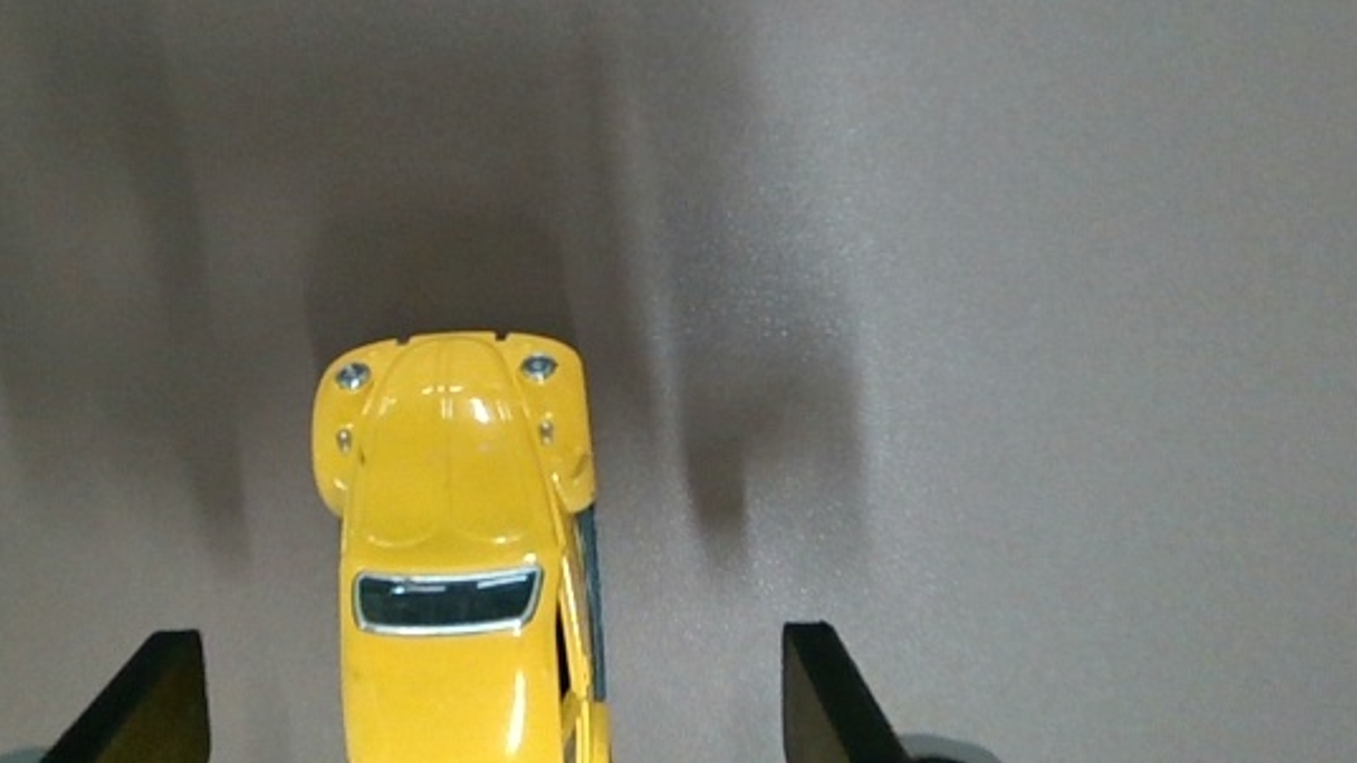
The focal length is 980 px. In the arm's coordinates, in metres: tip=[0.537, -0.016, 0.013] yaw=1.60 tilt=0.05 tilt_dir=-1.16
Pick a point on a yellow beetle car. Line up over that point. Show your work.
Yellow beetle car: pixel (468, 635)
Where the gripper would land: (497, 637)
Error right in the image ≈ -0.001 m
Error up in the image ≈ 0.016 m
Image right, in the arm's axes = (cos(yaw), sin(yaw)) = (cos(1.60), sin(1.60)) = (-0.029, 1.000)
Image up, in the arm's axes = (-sin(yaw), cos(yaw)) = (-1.000, -0.029)
Move = error right × image right + error up × image up = -0.001 × (-0.029, 1.000) + 0.016 × (-1.000, -0.029) = (-0.016, -0.001) m
Goal = tip + move = (0.537, -0.016) + (-0.016, -0.001) = (0.521, -0.017) m
Distance to move = √((-0.016)² + (-0.001)²) = 0.016 m
Already lined up (within 0.02 m)? 0.016 < 0.02, so yes
